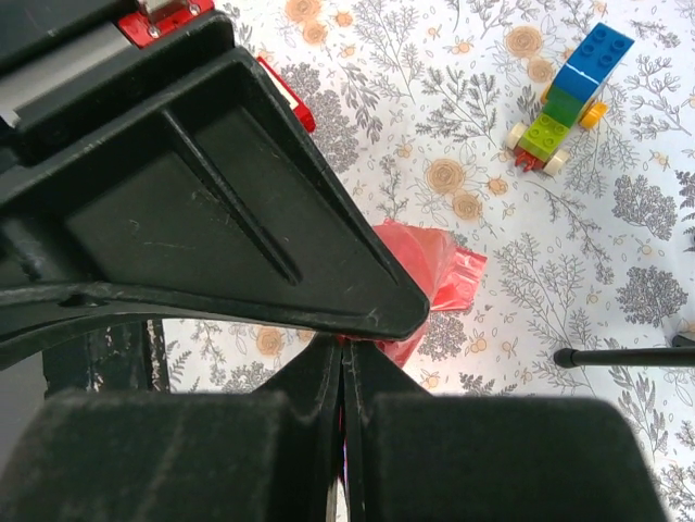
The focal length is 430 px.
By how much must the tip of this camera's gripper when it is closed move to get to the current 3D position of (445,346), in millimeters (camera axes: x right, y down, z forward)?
(98, 61, 273)

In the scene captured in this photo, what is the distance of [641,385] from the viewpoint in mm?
394

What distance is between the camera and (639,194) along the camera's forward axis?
1.403 ft

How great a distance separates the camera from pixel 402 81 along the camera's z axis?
48.4 cm

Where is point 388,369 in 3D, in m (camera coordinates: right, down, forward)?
(0.009, 0.023, 0.094)

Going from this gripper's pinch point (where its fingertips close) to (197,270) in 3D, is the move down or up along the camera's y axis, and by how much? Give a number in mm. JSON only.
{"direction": "up", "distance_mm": 18}

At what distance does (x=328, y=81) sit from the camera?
0.50m

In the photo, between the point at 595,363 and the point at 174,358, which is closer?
the point at 595,363

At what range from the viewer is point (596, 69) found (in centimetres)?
32.8

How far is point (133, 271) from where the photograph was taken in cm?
9.8

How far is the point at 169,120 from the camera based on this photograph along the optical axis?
0.306 ft

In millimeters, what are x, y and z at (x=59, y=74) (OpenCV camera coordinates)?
(-57, -37, 83)

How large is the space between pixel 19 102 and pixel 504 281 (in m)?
0.41

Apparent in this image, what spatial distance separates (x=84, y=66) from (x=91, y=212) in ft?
0.10

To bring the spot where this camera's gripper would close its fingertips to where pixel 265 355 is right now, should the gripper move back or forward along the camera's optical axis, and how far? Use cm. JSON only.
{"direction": "forward", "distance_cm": 29.4}

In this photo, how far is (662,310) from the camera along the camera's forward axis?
0.40 m

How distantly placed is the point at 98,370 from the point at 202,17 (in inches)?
18.80

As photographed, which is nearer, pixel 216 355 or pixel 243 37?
pixel 216 355

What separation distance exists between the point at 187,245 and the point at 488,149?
41.9 centimetres

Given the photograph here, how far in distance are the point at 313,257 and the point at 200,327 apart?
0.39 m

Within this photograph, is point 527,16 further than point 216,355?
Yes

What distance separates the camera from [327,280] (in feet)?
0.35

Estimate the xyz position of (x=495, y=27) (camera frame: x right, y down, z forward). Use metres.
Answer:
(0.169, -0.272, 0.483)

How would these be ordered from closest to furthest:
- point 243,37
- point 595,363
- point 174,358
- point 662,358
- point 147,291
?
point 147,291
point 662,358
point 595,363
point 174,358
point 243,37

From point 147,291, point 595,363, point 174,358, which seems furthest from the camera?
point 174,358

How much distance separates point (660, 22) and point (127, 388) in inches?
27.68

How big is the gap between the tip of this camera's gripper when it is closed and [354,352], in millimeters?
45
